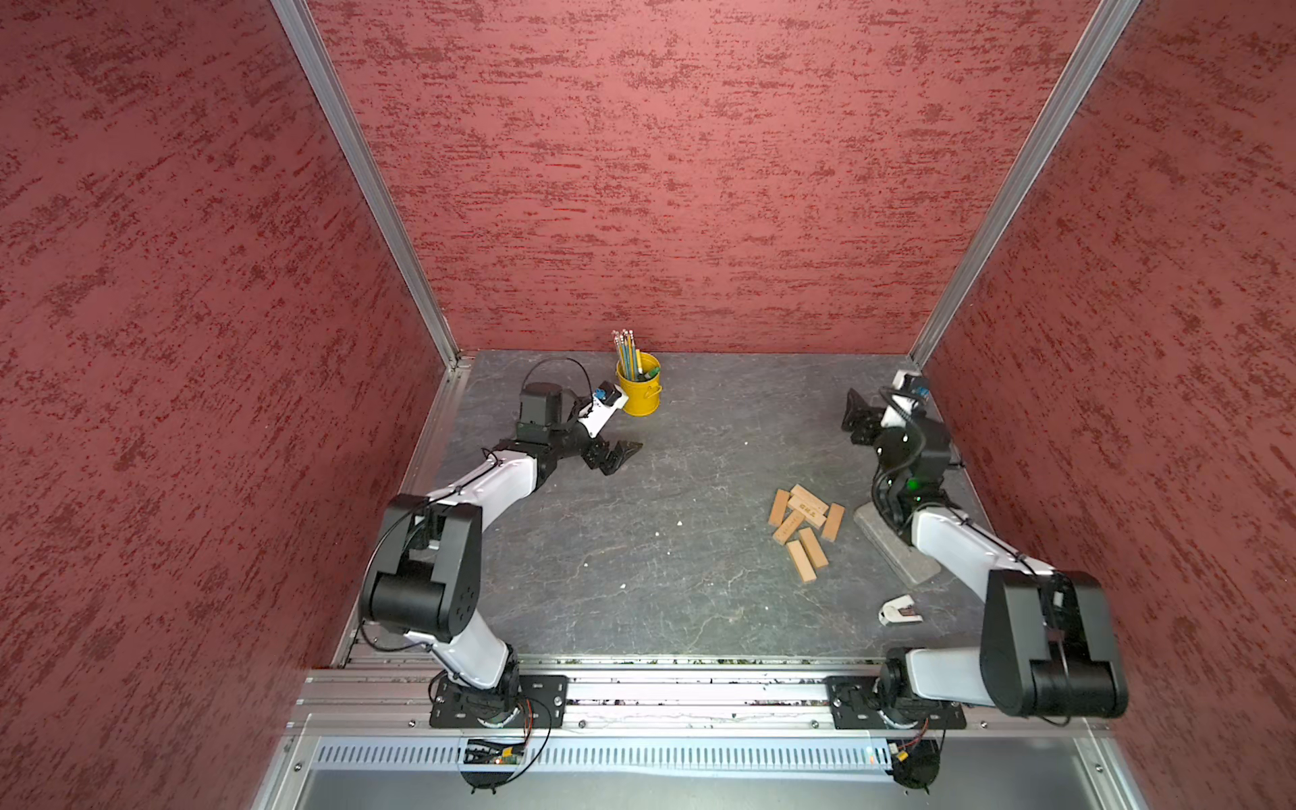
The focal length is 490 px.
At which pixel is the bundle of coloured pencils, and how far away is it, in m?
(632, 362), 1.053 m
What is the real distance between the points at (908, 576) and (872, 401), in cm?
42.6
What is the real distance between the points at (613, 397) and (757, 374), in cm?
52.5
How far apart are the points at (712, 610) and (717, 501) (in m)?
0.212
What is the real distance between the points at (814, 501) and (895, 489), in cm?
28.2
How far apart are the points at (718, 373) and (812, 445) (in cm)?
28.7
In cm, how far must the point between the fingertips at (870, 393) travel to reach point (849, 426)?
9.5
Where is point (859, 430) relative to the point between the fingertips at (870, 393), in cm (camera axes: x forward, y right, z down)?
-7.5, -4.9, 6.2
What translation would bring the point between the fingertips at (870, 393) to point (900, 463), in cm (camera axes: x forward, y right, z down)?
-17.2, -3.0, 10.3
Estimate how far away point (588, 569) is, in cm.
89.3
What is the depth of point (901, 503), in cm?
68.2
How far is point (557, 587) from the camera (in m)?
0.870
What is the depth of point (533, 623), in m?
0.835
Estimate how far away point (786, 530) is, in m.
0.930
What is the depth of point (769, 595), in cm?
86.6
